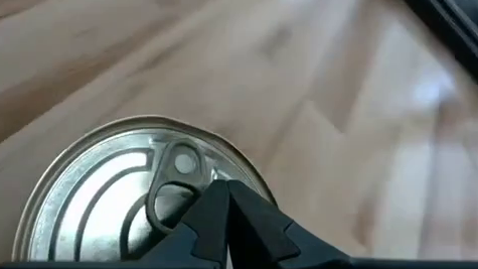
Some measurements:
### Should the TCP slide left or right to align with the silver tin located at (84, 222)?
left

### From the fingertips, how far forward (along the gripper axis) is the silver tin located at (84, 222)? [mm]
11 mm

